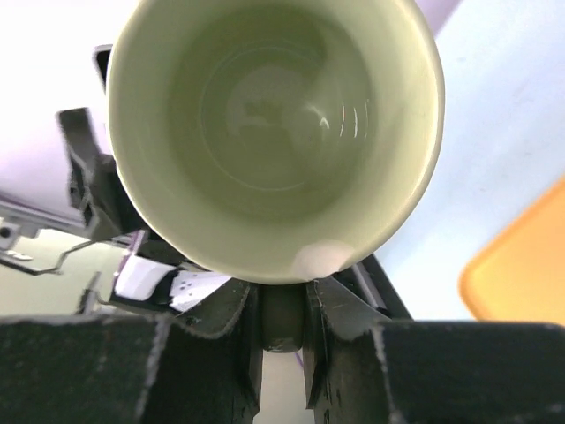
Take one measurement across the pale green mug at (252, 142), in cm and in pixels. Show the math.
Physical span ≈ 10.0 cm
Endpoints: (110, 142), (440, 142)
Span in the image = 440 - 110 = 330 px
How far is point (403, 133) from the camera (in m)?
0.12
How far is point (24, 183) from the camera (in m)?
0.69
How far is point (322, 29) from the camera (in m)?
0.12
